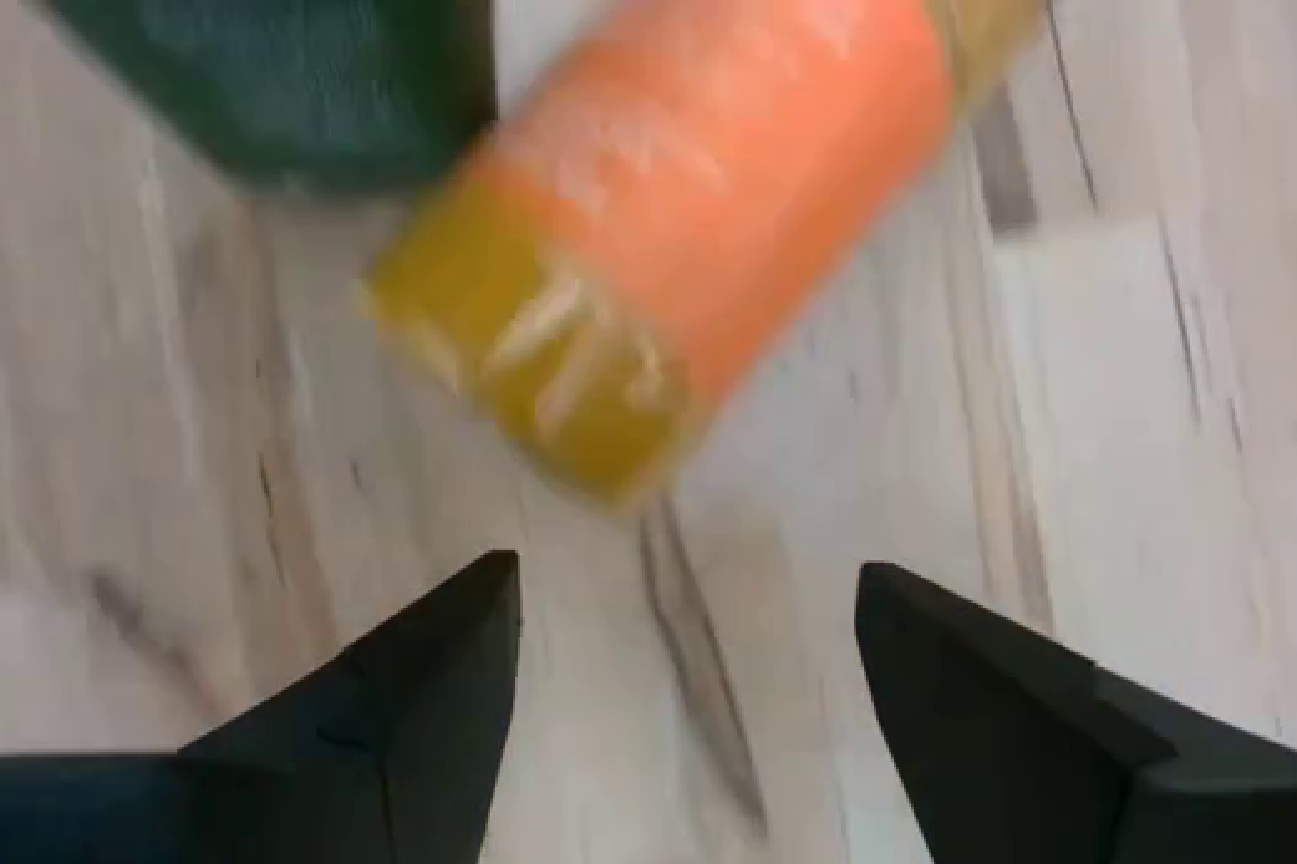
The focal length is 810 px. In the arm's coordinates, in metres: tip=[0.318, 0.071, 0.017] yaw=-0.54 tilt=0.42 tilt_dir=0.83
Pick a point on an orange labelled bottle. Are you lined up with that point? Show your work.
Orange labelled bottle: pixel (611, 260)
Going straight down, the gripper lands at: (670, 573)
Error right in the image ≈ -0.014 m
Error up in the image ≈ 0.038 m
Image right, in the arm's axes = (cos(yaw), sin(yaw)) = (cos(-0.54), sin(-0.54)) = (0.858, -0.514)
Image up, in the arm's axes = (-sin(yaw), cos(yaw)) = (0.514, 0.858)
Move = error right * image right + error up * image up = -0.014 * (0.858, -0.514) + 0.038 * (0.514, 0.858) = (0.008, 0.040) m
Target = tip + move = (0.318, 0.071) + (0.008, 0.040) = (0.326, 0.111) m
Distance to move = sqrt(0.008^2 + 0.040^2) = 0.041 m
Lined up (within 0.02 m)? 0.041 >= 0.02, so no
